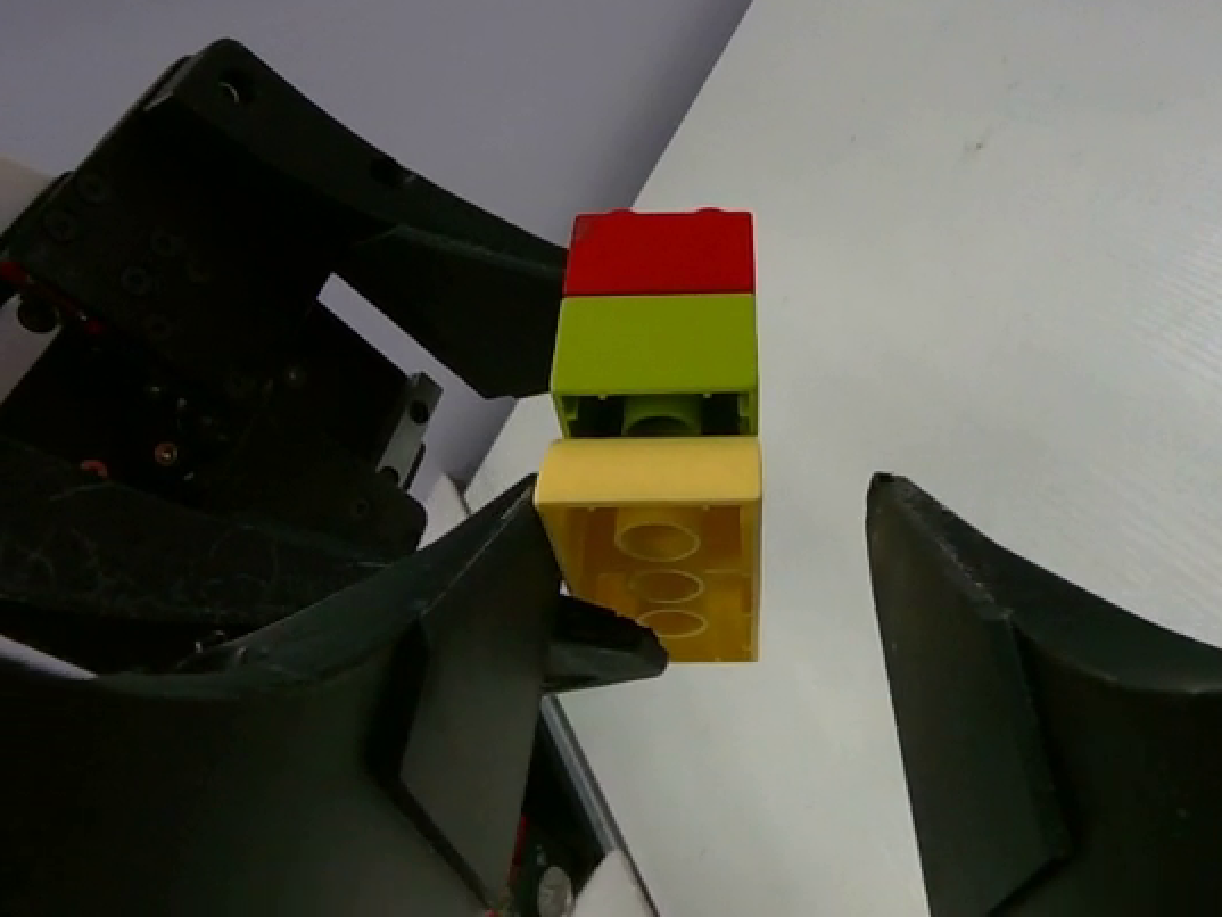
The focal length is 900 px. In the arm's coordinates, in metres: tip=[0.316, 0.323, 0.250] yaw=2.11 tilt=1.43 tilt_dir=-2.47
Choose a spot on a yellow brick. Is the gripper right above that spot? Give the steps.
Yellow brick: pixel (654, 554)
Going straight down, the gripper lands at: (713, 492)
Offset right in the image ≈ 0.000 m
Offset up in the image ≈ -0.013 m
Image right, in the arm's axes = (cos(yaw), sin(yaw)) = (cos(2.11), sin(2.11)) = (-0.513, 0.858)
Image up, in the arm's axes = (-sin(yaw), cos(yaw)) = (-0.858, -0.513)
Move = offset right × image right + offset up × image up = 0.000 × (-0.513, 0.858) + (-0.013) × (-0.858, -0.513) = (0.011, 0.007) m
Target = tip + move = (0.316, 0.323) + (0.011, 0.007) = (0.327, 0.330) m
Distance to move = √(0.011² + 0.007²) = 0.013 m
Lined up (within 0.02 m)? 0.013 < 0.02, so yes
